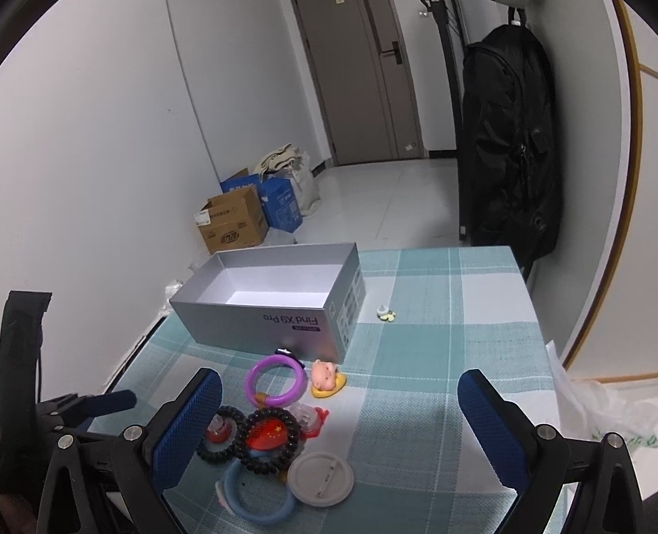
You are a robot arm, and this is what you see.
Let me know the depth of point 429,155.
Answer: 227.0 cm
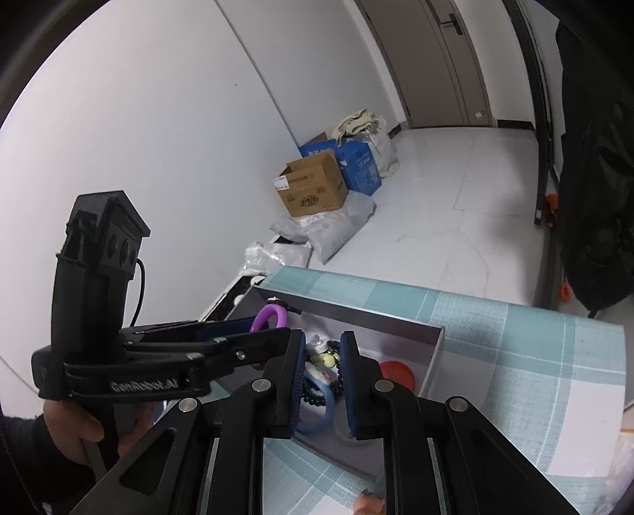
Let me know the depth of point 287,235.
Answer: 113.1 cm
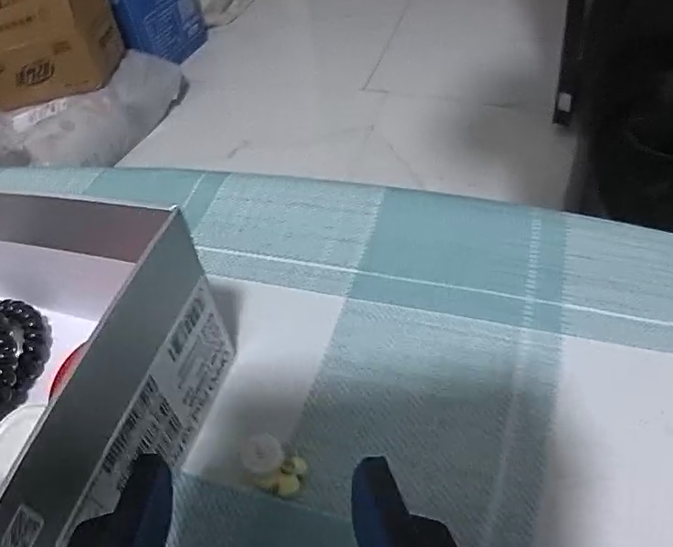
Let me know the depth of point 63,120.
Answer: 91.9 cm
